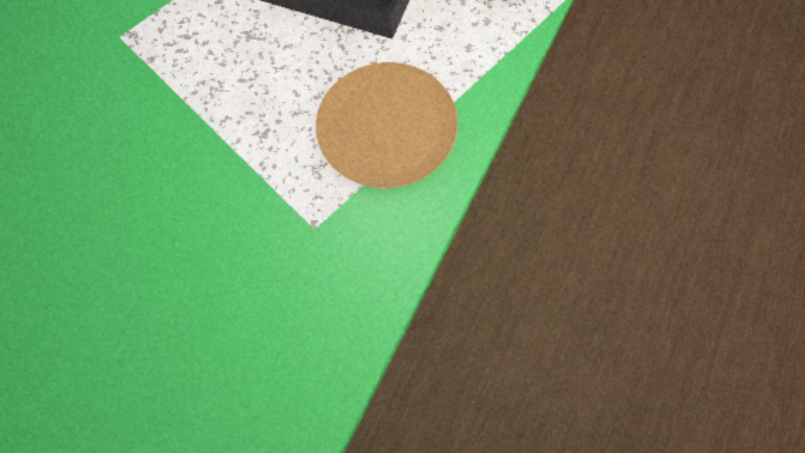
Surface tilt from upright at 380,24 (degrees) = 0
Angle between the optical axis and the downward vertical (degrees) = 18
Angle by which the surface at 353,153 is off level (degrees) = 1
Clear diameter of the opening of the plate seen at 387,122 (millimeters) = 180
